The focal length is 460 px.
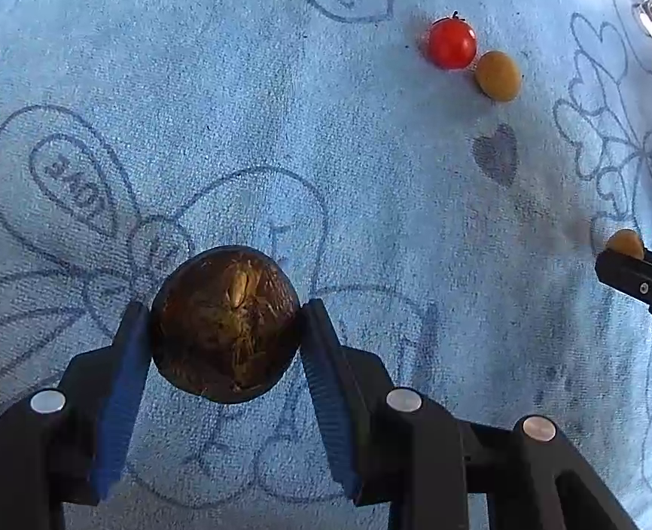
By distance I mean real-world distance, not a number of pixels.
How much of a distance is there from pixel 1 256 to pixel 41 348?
39 millimetres

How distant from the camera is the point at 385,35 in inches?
8.66

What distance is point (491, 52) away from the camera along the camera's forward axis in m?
0.22

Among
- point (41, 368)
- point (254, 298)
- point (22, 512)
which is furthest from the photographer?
point (41, 368)

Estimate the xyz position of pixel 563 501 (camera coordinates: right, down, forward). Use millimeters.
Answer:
(42, 40, 63)

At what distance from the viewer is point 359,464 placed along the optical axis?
0.07 meters

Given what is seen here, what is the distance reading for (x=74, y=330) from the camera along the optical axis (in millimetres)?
151

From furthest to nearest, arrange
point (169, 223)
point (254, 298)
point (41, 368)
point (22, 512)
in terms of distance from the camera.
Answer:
point (169, 223) → point (41, 368) → point (254, 298) → point (22, 512)

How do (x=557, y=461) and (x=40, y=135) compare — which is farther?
(x=40, y=135)

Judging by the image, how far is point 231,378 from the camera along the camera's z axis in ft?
0.35

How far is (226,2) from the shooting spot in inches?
7.57

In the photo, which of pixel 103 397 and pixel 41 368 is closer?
pixel 103 397

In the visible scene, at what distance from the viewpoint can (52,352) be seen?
14.6 centimetres

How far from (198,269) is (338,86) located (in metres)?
0.13

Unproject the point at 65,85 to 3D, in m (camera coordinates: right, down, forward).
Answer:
(-0.109, -0.075, 0.163)

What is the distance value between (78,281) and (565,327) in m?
0.23

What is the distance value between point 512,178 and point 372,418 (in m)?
0.19

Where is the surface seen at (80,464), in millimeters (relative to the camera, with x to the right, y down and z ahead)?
(-37, 34, 62)

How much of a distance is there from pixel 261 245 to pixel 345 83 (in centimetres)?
8.9

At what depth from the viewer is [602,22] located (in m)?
0.29

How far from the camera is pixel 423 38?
0.23 meters

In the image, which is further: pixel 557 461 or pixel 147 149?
pixel 147 149

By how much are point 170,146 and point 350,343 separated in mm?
108
